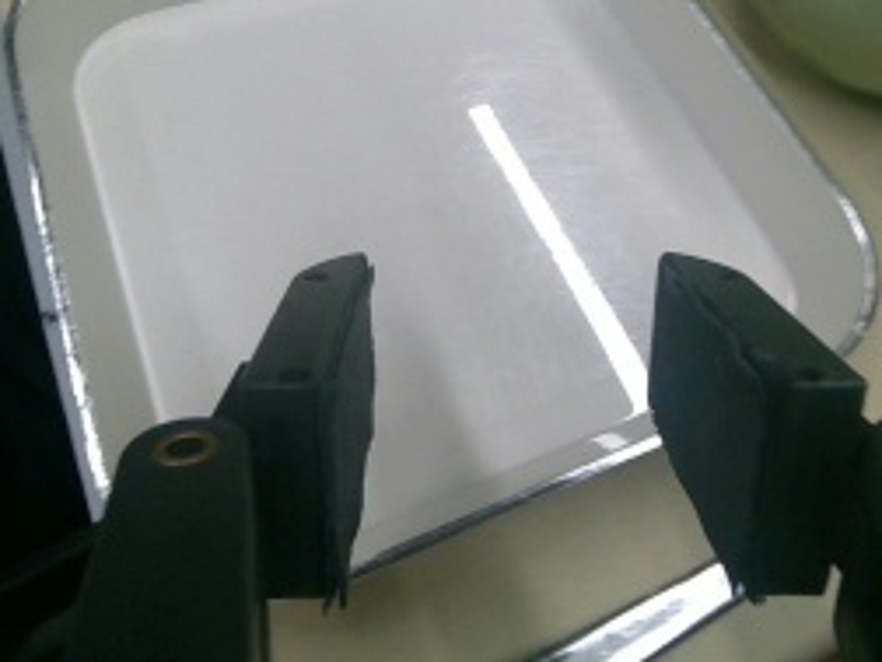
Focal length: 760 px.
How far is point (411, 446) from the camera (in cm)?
14.7
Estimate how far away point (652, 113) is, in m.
0.189
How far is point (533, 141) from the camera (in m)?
0.183
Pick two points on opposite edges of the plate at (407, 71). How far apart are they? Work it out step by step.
True size ≈ 16.9 cm
Opposite edges: (57, 291), (794, 135)
Size in the image = √((794 - 57)² + (291 - 135)²) = 753 px
